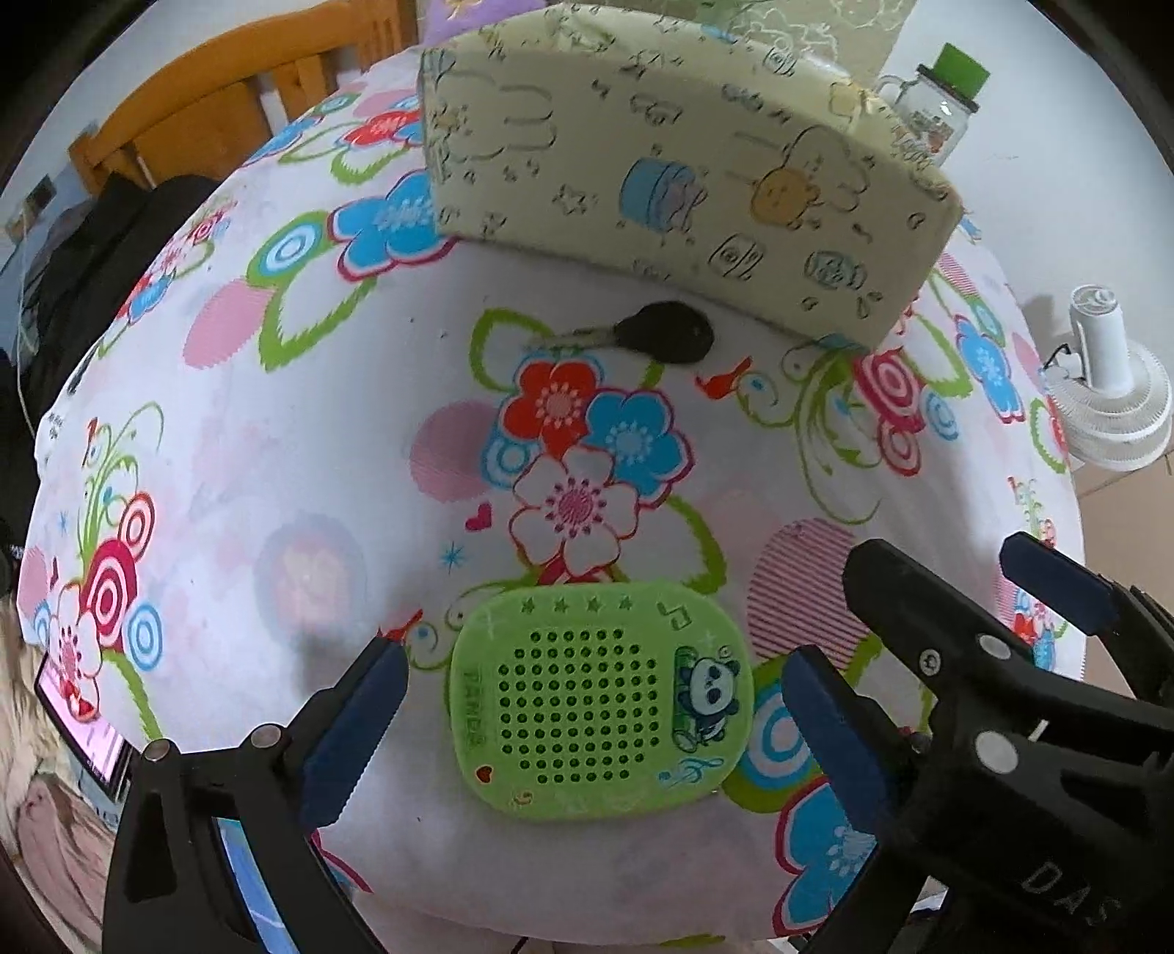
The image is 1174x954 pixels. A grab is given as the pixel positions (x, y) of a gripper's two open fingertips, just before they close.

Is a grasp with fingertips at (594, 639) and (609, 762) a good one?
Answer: No

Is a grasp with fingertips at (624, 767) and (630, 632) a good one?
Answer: No

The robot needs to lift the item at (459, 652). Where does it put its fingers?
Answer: [[602, 557], [609, 833]]

